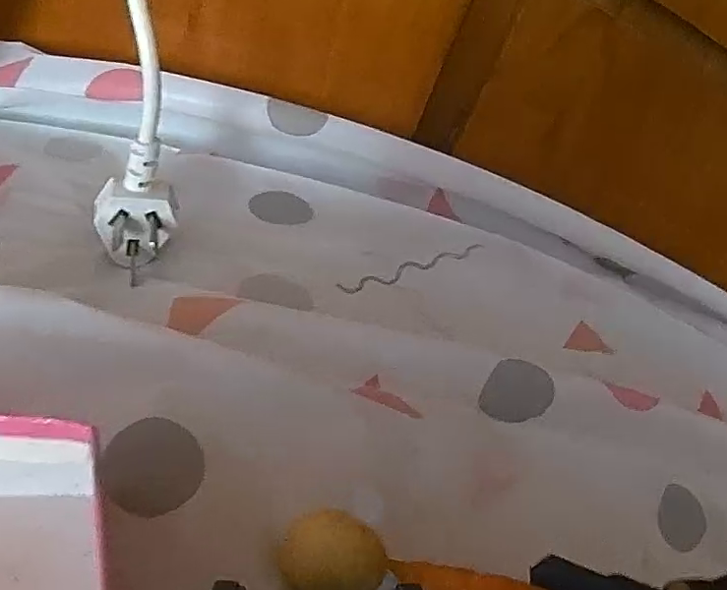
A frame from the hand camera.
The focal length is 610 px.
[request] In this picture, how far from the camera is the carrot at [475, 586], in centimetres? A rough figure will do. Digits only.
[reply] 15
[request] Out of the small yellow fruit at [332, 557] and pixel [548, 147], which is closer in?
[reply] small yellow fruit at [332, 557]
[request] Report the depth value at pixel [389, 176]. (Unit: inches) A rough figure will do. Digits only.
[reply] 13
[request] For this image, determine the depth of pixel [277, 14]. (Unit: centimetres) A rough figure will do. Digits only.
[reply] 30
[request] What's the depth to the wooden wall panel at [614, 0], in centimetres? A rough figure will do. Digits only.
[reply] 28
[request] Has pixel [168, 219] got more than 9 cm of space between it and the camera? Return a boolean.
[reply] True
